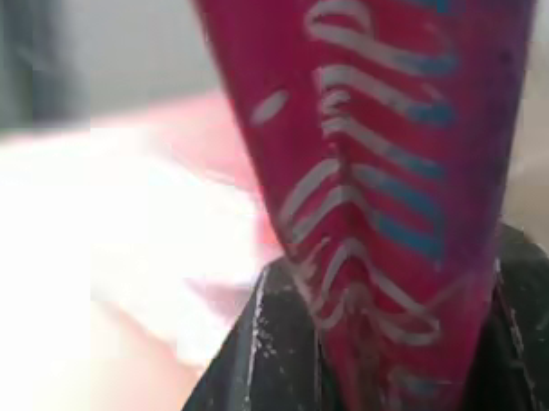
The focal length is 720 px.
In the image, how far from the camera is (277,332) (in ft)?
0.22

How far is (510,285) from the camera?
67mm

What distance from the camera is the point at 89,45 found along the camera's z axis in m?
0.79

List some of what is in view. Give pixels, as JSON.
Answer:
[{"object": "book", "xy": [394, 53]}]

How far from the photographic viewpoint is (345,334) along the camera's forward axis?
0.209ft

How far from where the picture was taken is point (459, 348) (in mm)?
63
